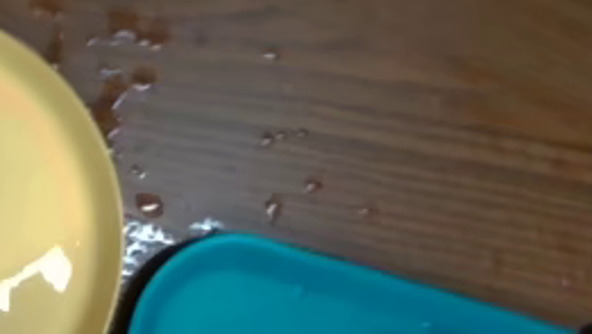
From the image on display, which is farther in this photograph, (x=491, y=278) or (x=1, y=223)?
(x=491, y=278)

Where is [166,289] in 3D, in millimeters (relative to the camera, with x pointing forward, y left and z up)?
(325, 57, -53)

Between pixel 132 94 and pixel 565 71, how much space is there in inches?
10.56

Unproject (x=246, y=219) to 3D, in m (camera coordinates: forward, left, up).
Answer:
(0.356, 0.024, -0.024)

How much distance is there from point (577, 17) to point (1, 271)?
36.8cm

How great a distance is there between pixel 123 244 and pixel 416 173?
0.559 ft

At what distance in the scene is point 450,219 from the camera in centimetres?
40.6

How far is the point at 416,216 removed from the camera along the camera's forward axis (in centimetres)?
39.7

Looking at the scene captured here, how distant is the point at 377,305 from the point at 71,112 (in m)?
0.177

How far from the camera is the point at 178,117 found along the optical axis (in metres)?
0.347

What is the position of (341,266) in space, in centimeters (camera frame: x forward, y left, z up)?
(35.7, -2.1, -4.6)

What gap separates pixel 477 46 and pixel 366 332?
17.6 cm

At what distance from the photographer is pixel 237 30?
1.203 ft

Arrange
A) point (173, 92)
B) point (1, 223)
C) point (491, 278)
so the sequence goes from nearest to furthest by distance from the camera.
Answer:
point (1, 223) < point (173, 92) < point (491, 278)

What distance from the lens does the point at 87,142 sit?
297mm

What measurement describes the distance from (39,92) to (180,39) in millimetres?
82

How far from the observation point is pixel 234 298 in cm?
34.3

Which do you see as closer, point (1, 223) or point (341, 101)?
point (1, 223)

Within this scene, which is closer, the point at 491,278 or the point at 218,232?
the point at 218,232

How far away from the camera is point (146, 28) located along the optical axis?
34.6 centimetres

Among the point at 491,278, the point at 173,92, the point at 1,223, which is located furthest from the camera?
the point at 491,278

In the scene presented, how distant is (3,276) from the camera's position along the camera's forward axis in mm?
293

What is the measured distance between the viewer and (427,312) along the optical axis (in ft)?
1.261
